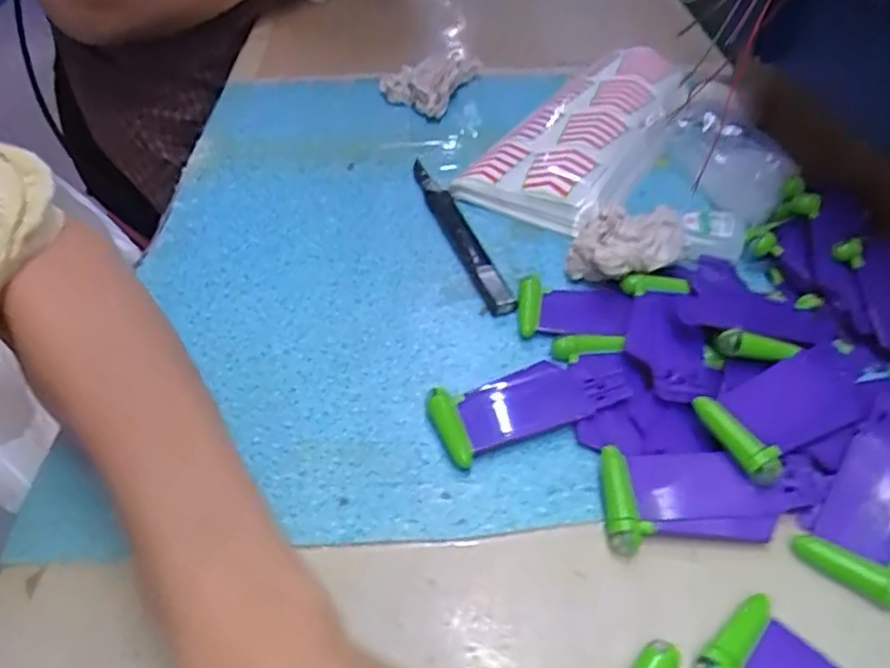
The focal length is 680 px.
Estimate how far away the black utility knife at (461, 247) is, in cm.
42.6
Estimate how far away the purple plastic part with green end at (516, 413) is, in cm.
32.3
